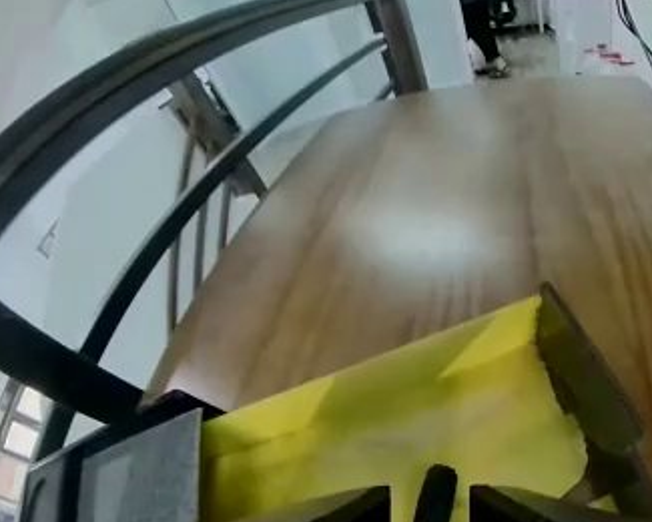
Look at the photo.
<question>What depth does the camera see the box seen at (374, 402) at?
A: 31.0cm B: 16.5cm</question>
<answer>B: 16.5cm</answer>
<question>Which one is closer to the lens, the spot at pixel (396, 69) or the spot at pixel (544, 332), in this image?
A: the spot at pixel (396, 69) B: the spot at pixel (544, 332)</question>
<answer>B: the spot at pixel (544, 332)</answer>
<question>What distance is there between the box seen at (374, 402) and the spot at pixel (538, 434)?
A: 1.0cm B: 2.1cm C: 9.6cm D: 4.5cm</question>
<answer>C: 9.6cm</answer>
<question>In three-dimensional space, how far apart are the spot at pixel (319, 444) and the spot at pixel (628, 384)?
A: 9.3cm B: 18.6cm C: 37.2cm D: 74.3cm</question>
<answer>B: 18.6cm</answer>
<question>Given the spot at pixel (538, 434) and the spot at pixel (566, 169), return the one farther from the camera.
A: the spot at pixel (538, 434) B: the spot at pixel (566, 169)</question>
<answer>B: the spot at pixel (566, 169)</answer>
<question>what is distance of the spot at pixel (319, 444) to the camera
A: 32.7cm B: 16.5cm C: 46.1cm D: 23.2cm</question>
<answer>B: 16.5cm</answer>
